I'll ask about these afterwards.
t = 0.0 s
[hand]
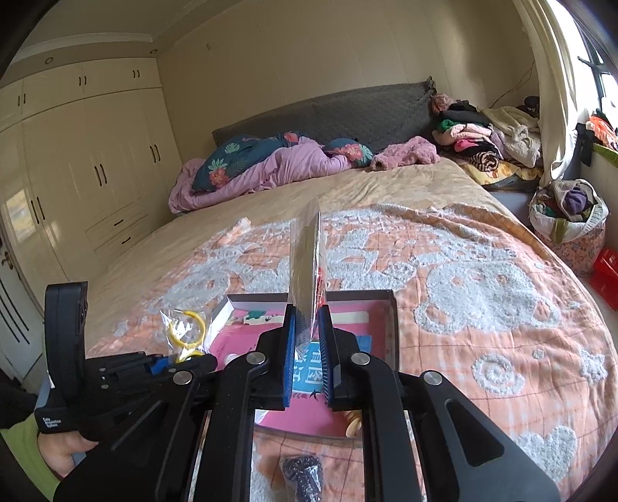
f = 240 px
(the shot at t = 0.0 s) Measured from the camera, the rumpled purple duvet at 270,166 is 57in away.
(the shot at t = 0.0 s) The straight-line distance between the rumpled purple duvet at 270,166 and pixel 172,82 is 88in.
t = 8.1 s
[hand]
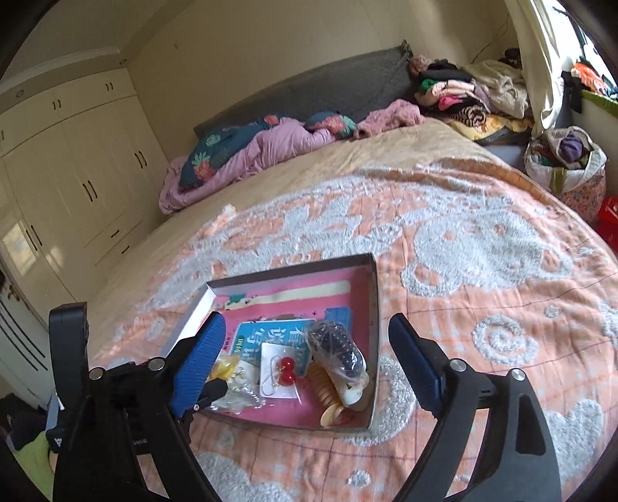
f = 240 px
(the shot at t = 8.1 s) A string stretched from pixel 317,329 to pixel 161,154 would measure 124in.
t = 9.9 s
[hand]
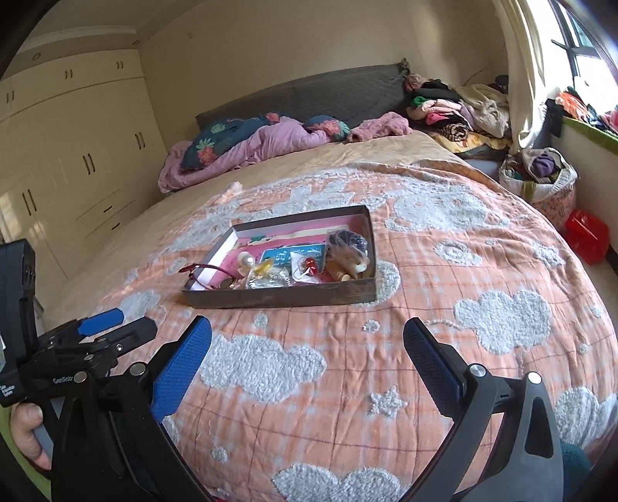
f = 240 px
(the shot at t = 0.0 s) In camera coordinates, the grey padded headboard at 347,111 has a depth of 67in.
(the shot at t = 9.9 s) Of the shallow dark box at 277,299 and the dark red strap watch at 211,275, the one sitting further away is the dark red strap watch.
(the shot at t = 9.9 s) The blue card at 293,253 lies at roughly 15in from the camera.
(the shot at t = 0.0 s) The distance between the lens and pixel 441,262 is 16in.
